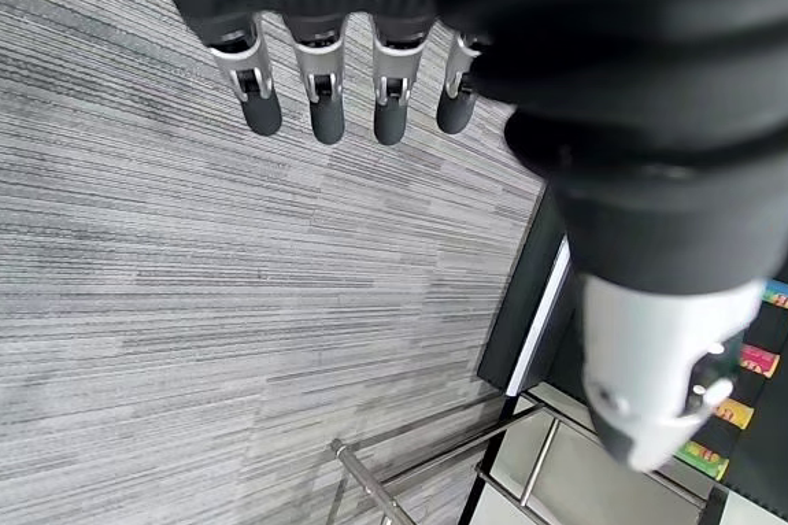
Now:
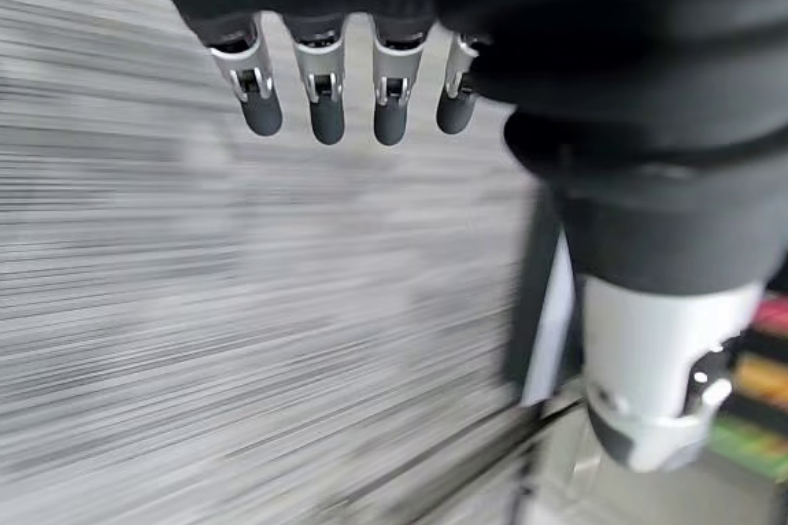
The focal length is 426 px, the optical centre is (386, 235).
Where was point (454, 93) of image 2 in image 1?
on the gripper
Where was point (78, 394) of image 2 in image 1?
[203, 292]
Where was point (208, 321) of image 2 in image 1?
[300, 257]
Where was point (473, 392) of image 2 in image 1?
[460, 378]
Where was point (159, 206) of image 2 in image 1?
[296, 155]
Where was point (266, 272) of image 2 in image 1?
[347, 227]
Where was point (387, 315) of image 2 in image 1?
[416, 289]
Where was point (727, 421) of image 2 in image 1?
hidden
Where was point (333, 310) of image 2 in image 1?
[382, 273]
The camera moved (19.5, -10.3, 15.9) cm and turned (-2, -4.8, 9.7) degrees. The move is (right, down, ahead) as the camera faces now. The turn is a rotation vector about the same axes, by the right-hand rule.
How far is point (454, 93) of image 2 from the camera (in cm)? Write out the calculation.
Same point in image 1: it moves with the camera, so can't triangulate
Depth by eye ≈ 13.6 cm
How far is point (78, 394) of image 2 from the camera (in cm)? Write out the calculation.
Same point in image 1: (203, 292)
Lens distortion: small
Without the rotation = (203, 292) rotated by (2, 4.8, -9.7) degrees = (255, 301)
Shift in x = 255 - 78 = 177 px
Pixels from centre = 255 - 386 = -131 px
Depth = (focal length · move right - pixels from centre · move ahead) / shift = (426 · 19.5 - (-131) · 15.9) / 177 = (8307 - (-2082.9)) / 177 = 10389.9 / 177 = 58.7 cm
